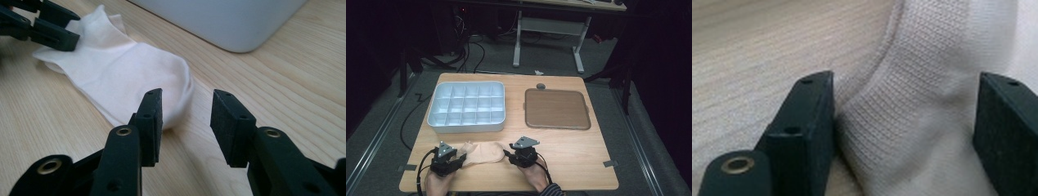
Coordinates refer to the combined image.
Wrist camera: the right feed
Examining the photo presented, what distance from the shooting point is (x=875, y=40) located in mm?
128

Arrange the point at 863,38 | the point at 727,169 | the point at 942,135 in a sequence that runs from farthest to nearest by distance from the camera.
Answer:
the point at 863,38 → the point at 942,135 → the point at 727,169

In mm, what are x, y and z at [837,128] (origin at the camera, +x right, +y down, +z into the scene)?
(-7, 7, 95)

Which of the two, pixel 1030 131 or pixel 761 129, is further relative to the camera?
pixel 761 129

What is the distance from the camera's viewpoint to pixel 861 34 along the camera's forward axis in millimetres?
129

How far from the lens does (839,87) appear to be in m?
0.108

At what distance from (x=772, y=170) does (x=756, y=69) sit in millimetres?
57

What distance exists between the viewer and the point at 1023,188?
7.4 centimetres

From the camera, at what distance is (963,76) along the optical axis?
0.097 m

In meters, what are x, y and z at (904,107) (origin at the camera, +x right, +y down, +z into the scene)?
(0.011, 0.003, 0.106)

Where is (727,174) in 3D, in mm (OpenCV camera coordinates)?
(-24, 13, 66)

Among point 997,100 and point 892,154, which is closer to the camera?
point 997,100

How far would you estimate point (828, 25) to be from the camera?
130 millimetres

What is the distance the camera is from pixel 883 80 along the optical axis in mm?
104

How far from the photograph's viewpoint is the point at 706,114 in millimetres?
114

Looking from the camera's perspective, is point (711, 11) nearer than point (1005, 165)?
No

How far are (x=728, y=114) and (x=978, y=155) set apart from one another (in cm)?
7.3

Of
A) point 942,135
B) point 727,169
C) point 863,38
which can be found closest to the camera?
point 727,169

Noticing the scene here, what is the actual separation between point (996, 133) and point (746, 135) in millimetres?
70

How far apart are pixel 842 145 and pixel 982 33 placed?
51 millimetres

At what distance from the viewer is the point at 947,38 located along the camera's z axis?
0.104 m

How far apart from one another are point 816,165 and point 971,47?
0.057 meters

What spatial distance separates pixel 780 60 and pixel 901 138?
4.8 centimetres
